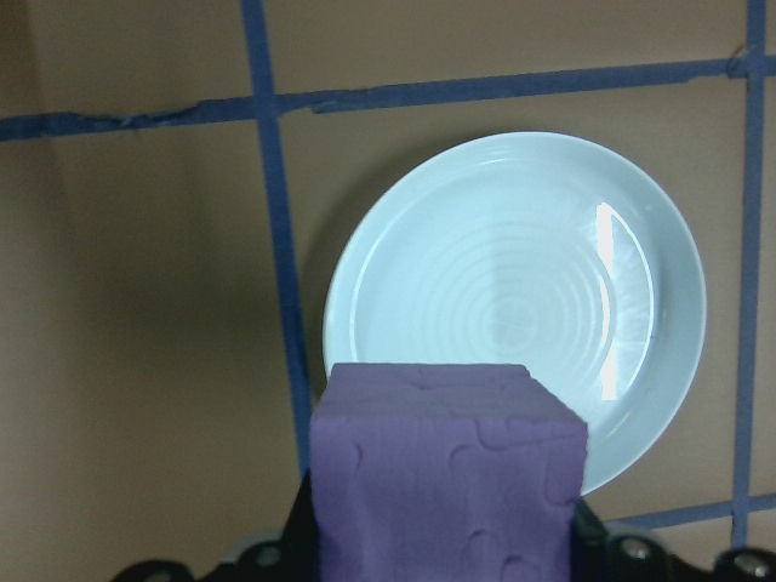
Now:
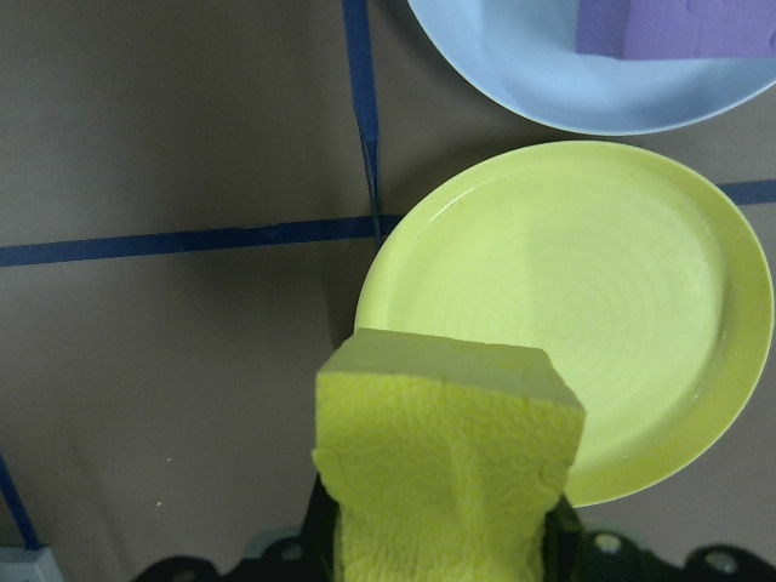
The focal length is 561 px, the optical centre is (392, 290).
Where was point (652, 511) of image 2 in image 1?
out of view
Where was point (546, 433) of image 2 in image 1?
moved
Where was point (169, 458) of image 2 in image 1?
out of view
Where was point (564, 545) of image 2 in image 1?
on the gripper
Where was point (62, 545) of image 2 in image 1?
out of view
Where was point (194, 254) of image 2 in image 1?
out of view
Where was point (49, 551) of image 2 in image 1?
out of view
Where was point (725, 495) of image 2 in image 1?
out of view
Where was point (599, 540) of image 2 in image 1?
on the gripper
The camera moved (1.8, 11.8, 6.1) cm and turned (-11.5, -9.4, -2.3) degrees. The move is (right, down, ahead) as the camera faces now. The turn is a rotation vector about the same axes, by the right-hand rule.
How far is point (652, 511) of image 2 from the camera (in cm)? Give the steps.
In image 1: out of view, so can't triangulate
Estimated depth ≈ 31.7 cm
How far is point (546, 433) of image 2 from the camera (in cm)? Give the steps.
In image 1: it moved, so can't triangulate
Estimated depth ≈ 11.7 cm
